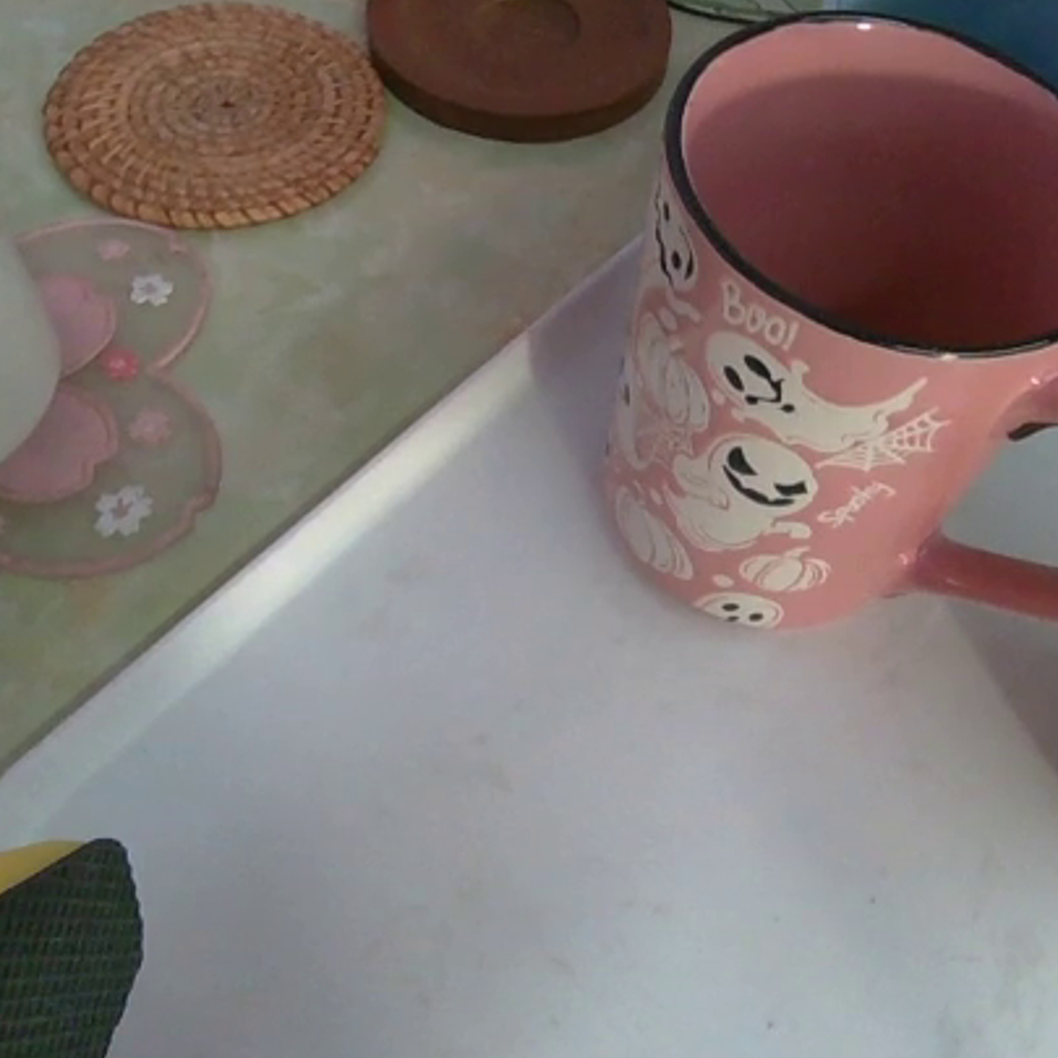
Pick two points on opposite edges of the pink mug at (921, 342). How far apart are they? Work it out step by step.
Actual span ≈ 12.0 cm
Edge pixels: (919, 26), (924, 588)
Span in the image = √((924 − 919)² + (588 − 26)²) = 562 px
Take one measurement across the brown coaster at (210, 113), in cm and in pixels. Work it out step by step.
Actual span ≈ 10.6 cm
Edge pixels: (45, 114), (382, 114)
Span in the image = 382 − 45 = 337 px
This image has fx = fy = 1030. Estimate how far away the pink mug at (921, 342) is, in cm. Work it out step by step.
Distance from the camera = focal length × actual span / span in the image = 1030 × 12.0 / 562 = 22.0 cm
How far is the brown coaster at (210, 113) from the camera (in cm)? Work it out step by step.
Distance from the camera = focal length × actual span / span in the image = 1030 × 10.6 / 337 = 32.4 cm
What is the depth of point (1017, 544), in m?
0.285
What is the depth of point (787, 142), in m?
0.217
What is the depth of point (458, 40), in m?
0.359
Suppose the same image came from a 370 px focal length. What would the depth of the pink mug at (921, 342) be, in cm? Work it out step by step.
Distance from the camera = focal length × actual span / span in the image = 370 × 12.0 / 562 = 7.9 cm
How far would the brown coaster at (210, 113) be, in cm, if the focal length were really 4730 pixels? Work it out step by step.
Distance from the camera = focal length × actual span / span in the image = 4730 × 10.6 / 337 = 148.8 cm
